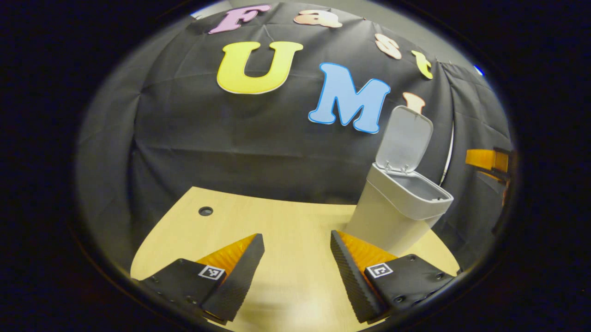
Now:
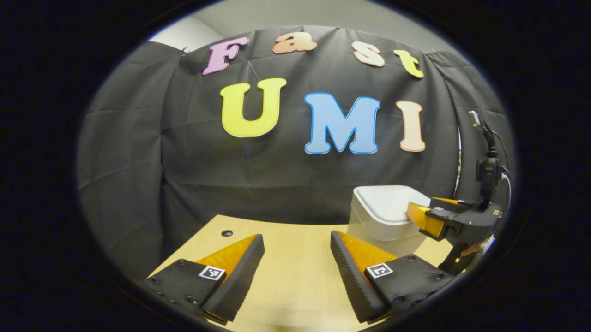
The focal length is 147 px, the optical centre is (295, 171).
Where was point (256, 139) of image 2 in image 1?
[253, 98]
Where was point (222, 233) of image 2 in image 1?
[200, 211]
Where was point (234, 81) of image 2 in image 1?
[243, 40]
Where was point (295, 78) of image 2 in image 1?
[311, 47]
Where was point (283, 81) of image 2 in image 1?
[300, 46]
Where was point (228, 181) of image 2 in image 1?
[210, 146]
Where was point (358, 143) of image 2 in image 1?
[362, 121]
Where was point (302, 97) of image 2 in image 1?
[316, 64]
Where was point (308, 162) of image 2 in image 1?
[308, 132]
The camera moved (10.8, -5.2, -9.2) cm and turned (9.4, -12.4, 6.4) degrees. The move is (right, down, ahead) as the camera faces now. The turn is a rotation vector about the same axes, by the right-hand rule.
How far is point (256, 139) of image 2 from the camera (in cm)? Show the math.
Same point in image 1: (253, 98)
Lens distortion: too large to triangulate
Depth by eye ≈ 66.6 cm
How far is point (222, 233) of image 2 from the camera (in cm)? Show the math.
Same point in image 1: (200, 211)
Lens distortion: too large to triangulate
Depth by eye ≈ 57.4 cm
